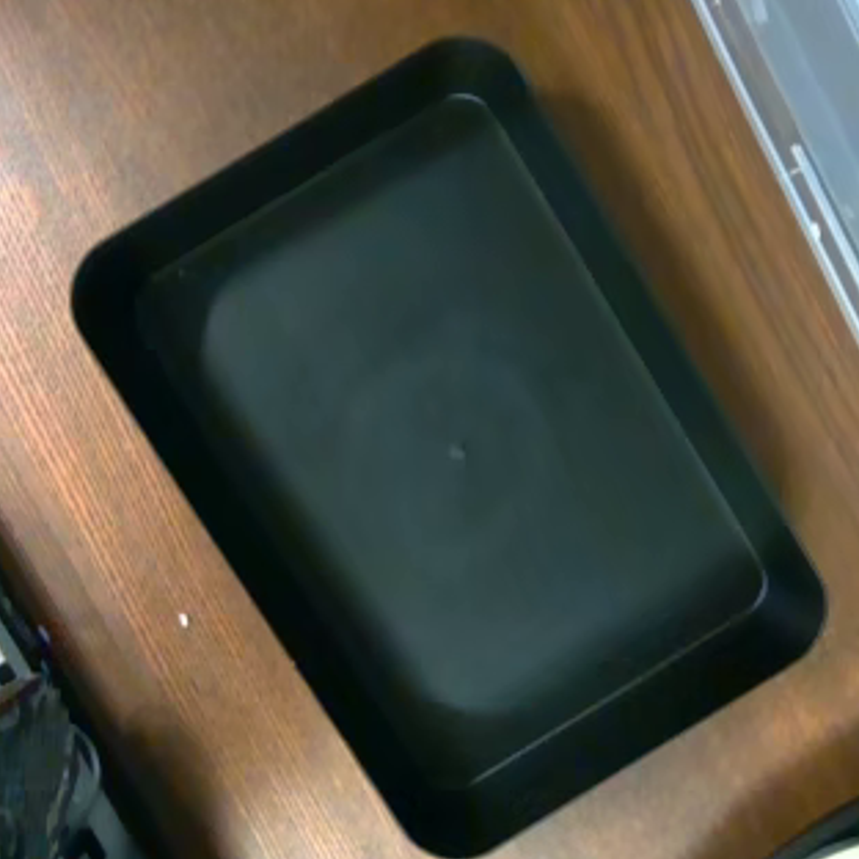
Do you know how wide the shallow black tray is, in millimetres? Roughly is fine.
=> It measures about 195 mm.
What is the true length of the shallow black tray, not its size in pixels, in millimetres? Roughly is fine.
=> I'd guess 279 mm.
